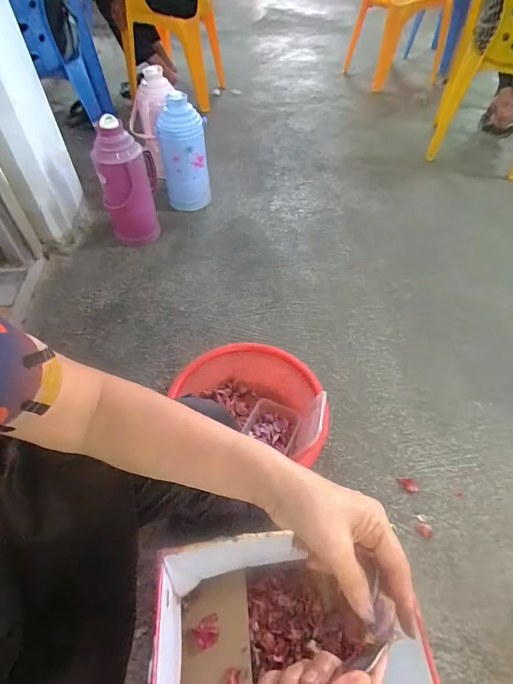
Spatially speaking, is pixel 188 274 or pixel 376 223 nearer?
pixel 188 274

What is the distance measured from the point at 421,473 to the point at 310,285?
0.632 metres

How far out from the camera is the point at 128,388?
0.371m

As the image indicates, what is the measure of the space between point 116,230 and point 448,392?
122.4 centimetres

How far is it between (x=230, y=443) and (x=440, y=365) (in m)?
0.862

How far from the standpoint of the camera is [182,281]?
122.6 cm

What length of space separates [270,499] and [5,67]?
124.8 centimetres

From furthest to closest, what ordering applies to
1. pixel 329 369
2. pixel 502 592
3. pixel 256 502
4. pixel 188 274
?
1. pixel 188 274
2. pixel 329 369
3. pixel 502 592
4. pixel 256 502

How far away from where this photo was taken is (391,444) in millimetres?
879

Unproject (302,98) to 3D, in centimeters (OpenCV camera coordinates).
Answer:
(27.1, -144.6, 223.5)

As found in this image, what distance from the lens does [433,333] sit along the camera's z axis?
1.083 meters

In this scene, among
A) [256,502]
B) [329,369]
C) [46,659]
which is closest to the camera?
[256,502]

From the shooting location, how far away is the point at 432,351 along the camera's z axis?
1.047 m

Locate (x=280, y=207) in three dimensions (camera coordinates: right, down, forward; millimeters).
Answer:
(94, -524, 1464)

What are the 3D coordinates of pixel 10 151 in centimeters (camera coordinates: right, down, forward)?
(-67.3, -52.1, 102.8)

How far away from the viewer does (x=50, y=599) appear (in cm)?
39.9

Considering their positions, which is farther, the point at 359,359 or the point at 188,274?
the point at 188,274

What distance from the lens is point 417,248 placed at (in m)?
1.296

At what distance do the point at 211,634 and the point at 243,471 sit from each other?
0.500 metres

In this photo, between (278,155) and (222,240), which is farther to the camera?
(278,155)

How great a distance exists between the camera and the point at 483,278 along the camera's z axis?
1194 mm

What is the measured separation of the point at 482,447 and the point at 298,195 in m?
1.116

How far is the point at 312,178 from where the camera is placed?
1.622 m
